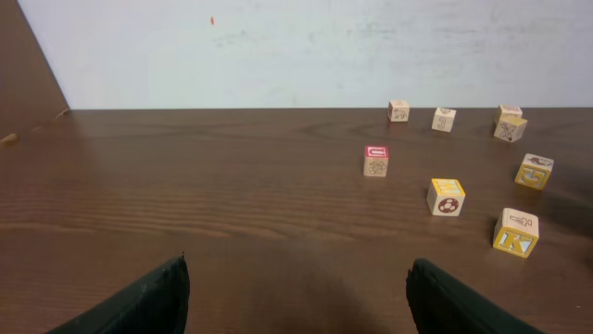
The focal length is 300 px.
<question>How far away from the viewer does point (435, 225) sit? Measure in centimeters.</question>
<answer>Maybe 32.9 cm.</answer>
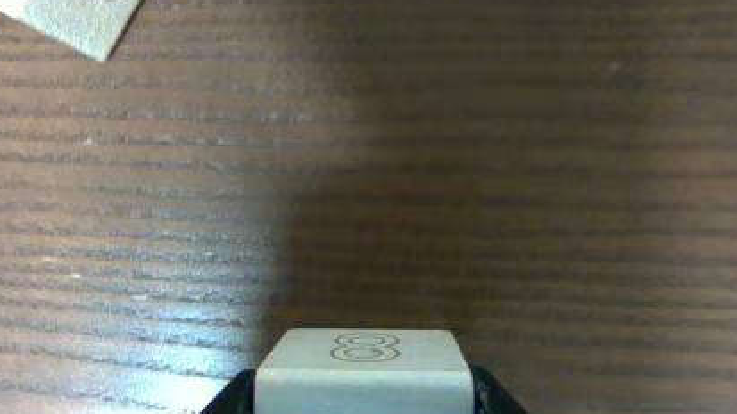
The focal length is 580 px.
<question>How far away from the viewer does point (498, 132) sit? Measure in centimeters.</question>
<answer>Maybe 10.8 cm.</answer>
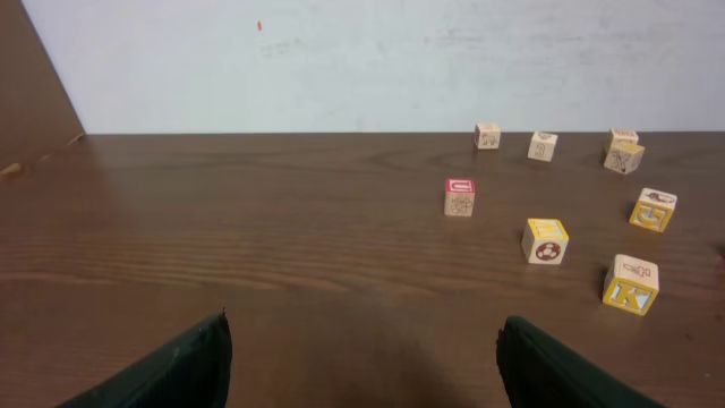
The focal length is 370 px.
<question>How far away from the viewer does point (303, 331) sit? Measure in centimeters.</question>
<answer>Maybe 29.0 cm.</answer>
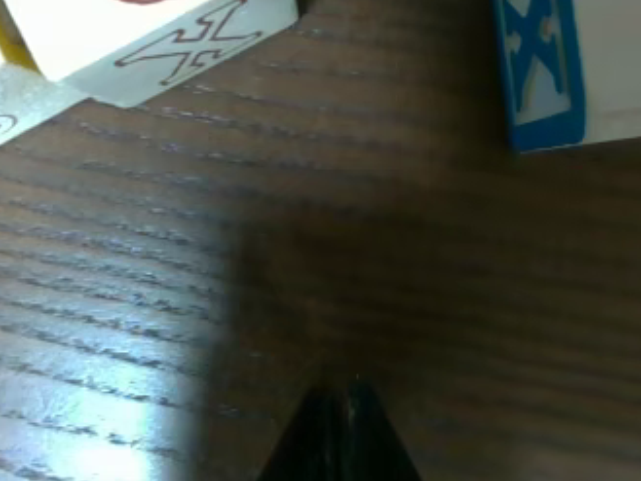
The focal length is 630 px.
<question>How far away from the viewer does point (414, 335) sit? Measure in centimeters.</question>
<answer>Maybe 10.1 cm.</answer>
